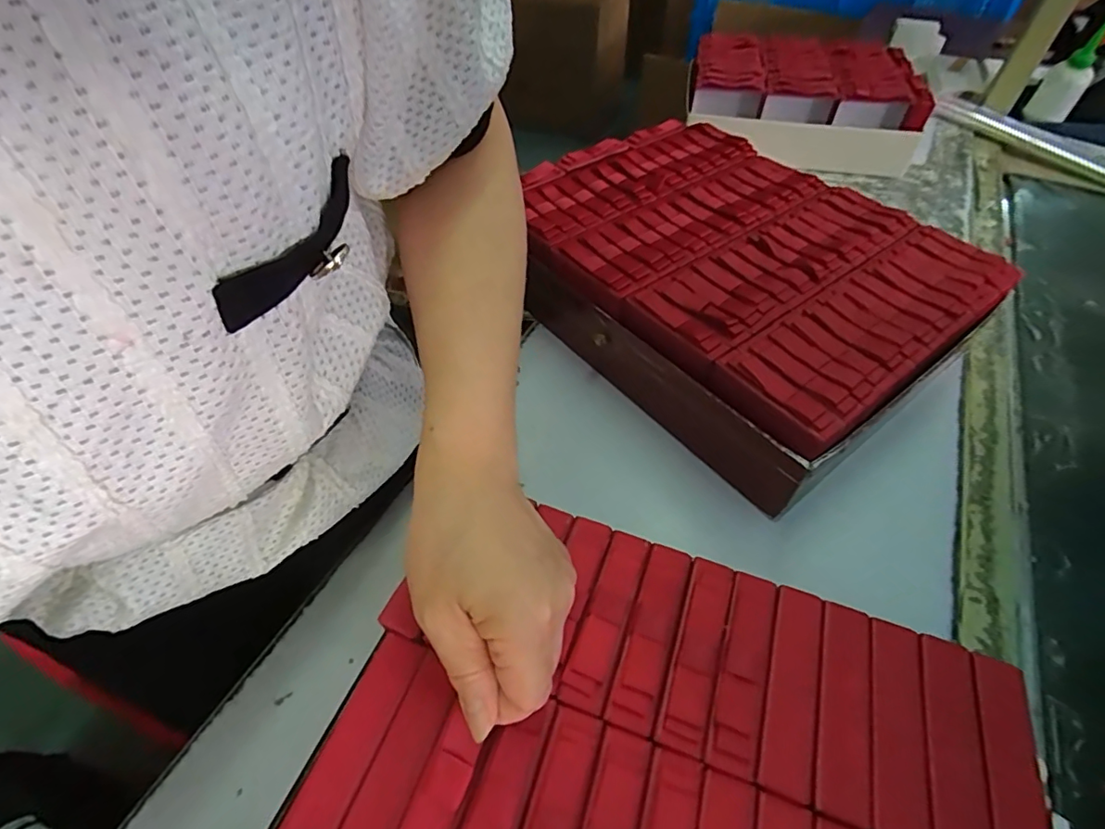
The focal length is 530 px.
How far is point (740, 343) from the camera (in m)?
0.462
